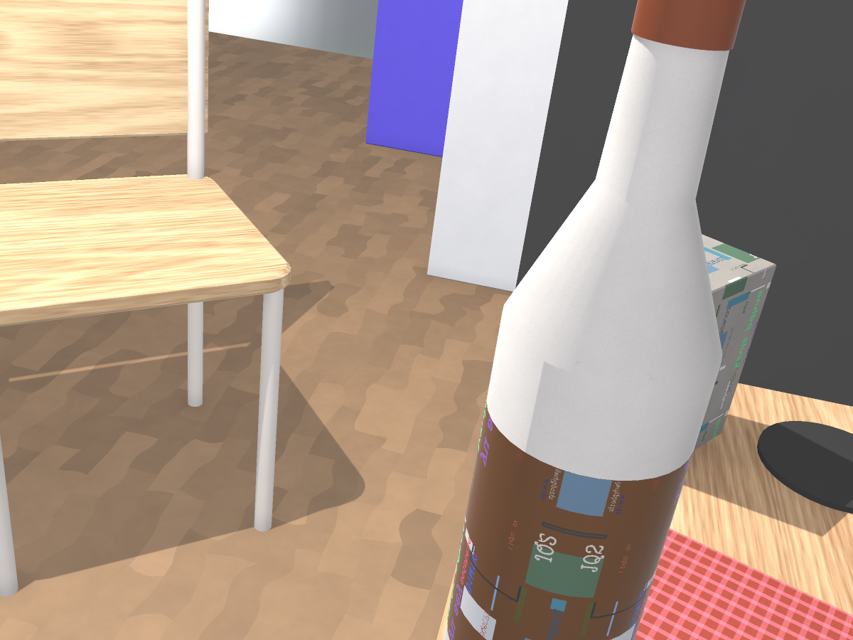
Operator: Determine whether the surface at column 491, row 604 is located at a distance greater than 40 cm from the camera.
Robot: no
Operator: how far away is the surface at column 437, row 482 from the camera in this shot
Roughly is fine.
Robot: 162 cm
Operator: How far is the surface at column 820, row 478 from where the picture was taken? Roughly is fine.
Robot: 57 cm
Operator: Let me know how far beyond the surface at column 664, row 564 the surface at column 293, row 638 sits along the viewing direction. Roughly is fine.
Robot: 78 cm
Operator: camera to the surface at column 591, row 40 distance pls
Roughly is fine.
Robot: 64 cm
